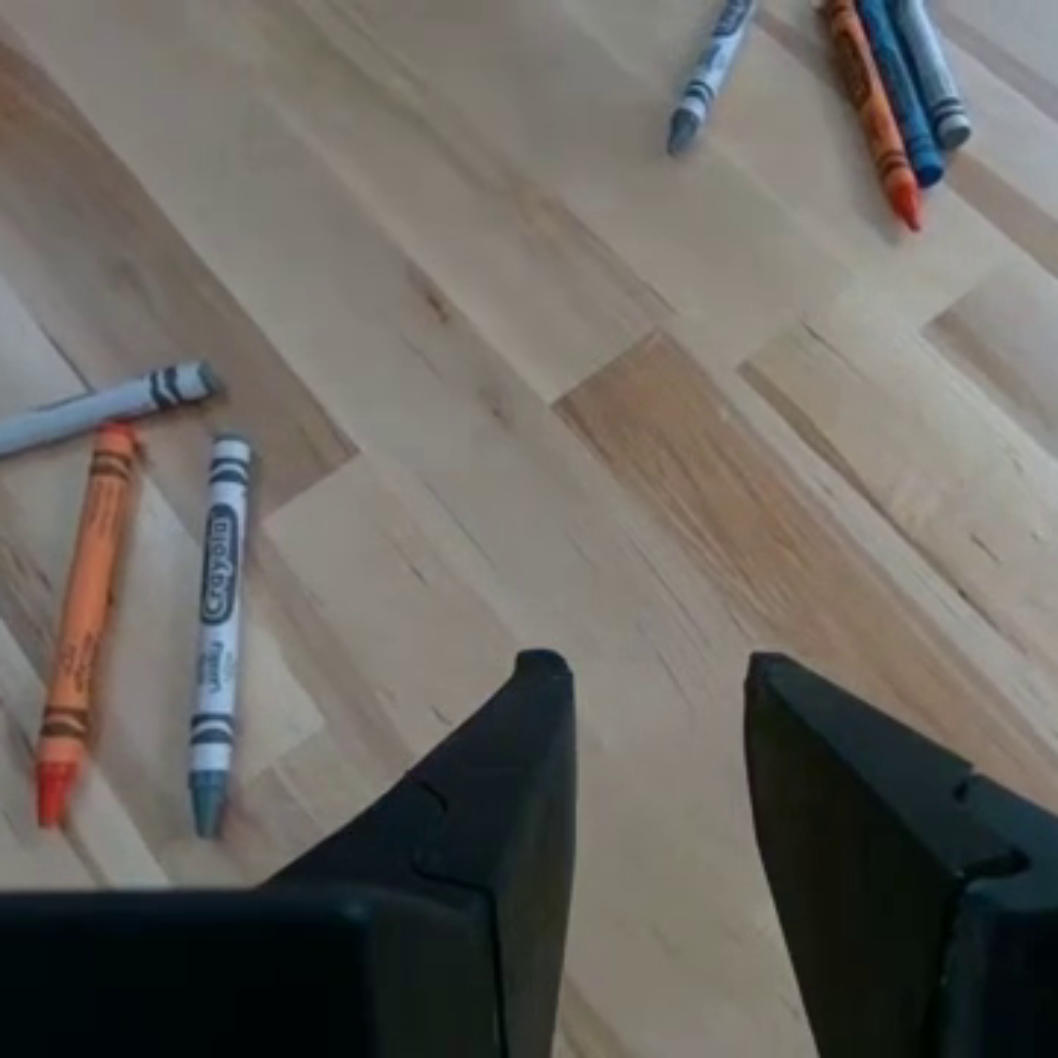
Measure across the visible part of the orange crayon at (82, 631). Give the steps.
Real size ≈ 9.3 cm
Opposite edges: (47, 825), (121, 423)
Apparent size = sqrt((121 - 47)^2 + (825 - 423)^2) = 409 px
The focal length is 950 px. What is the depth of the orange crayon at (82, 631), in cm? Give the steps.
Distance from the camera = focal length * real size / apparent size = 950 * 9.3 / 409 = 21.6 cm
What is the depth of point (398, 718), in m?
0.211
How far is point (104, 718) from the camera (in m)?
0.208
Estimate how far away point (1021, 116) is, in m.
0.282
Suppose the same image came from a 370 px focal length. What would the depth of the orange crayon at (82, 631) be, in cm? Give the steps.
Distance from the camera = focal length * real size / apparent size = 370 * 9.3 / 409 = 8.4 cm
